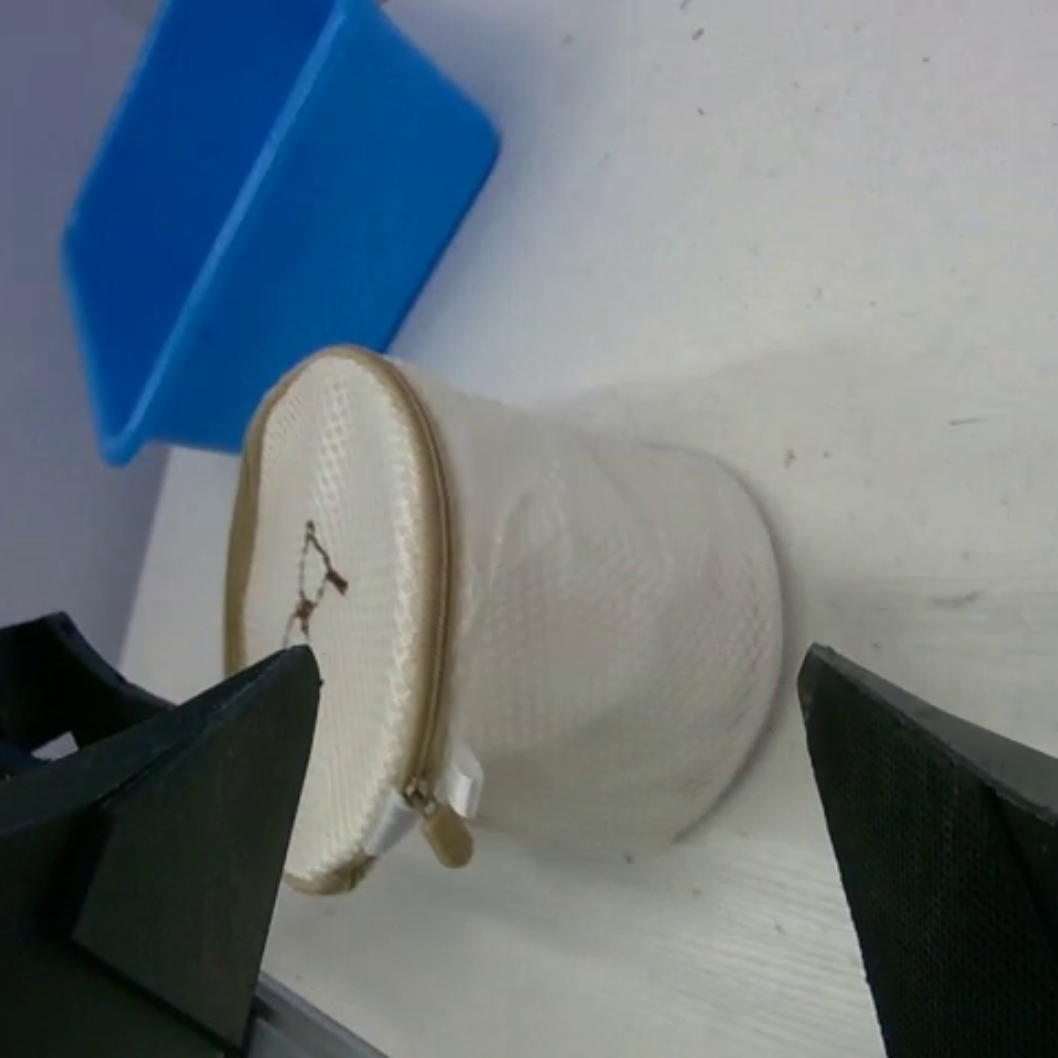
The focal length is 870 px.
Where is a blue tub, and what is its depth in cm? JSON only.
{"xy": [285, 177], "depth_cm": 43.1}
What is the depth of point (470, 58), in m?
0.56
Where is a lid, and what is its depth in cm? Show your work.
Position in the image: (338, 538)
Edge pixels: (337, 349), (337, 889)
Span in the image = 889 − 349 = 540 px
True span ≈ 15.2 cm
Depth = focal length × true span / span in the image = 870 × 15.2 / 540 = 24.5 cm
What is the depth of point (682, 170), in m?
0.40
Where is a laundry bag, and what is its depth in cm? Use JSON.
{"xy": [534, 605], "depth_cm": 22.9}
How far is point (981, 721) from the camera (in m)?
0.25
